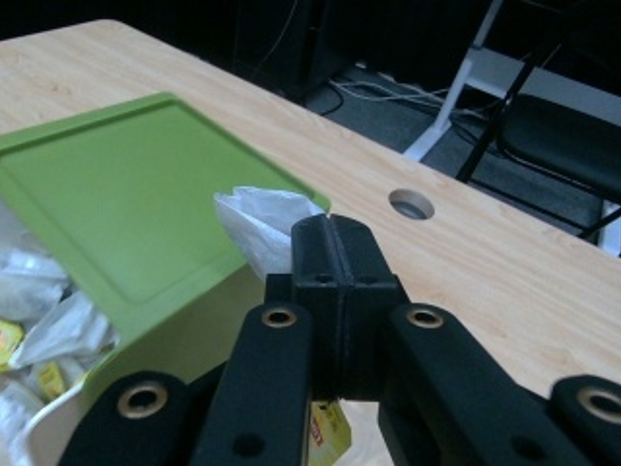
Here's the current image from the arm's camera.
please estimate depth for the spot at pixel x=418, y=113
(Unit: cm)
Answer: 201.2
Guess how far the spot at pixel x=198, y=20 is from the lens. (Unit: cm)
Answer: 162.5
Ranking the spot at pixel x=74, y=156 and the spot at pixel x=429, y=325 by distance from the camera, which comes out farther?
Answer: spot at pixel x=74, y=156
